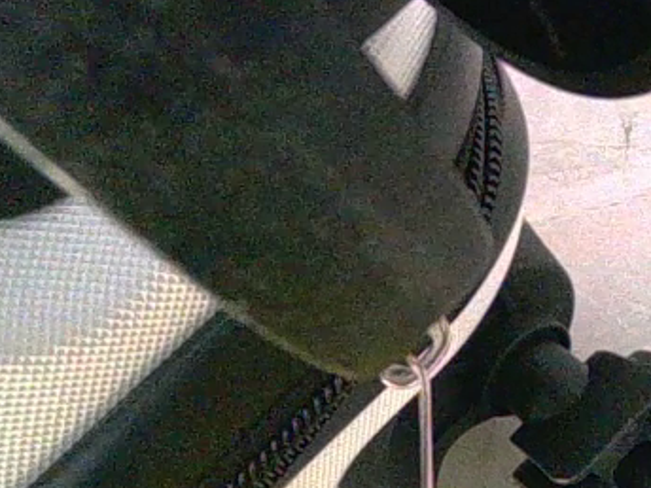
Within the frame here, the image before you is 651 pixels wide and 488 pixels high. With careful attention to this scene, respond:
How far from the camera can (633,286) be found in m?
0.216

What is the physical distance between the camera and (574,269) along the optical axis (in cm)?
22.8

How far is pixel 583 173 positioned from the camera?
0.247 meters

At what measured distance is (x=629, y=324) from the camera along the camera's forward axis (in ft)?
0.689

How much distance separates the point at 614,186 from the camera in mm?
238

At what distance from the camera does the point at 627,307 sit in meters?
0.213
